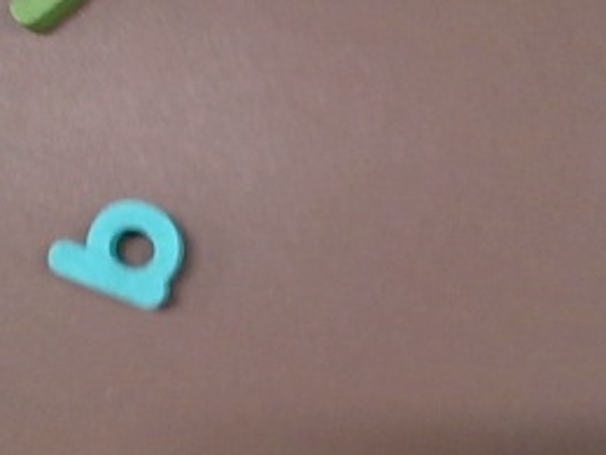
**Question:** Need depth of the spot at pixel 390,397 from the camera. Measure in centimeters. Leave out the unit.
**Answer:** 23.0

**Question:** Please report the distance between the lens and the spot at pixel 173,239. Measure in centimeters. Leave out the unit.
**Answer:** 22.8

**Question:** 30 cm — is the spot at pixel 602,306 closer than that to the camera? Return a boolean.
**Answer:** True

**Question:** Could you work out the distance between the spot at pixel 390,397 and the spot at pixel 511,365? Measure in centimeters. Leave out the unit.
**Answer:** 3.1

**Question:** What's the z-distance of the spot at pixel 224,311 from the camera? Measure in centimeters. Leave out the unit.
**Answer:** 23.4

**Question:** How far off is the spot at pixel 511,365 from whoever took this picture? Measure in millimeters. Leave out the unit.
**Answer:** 229

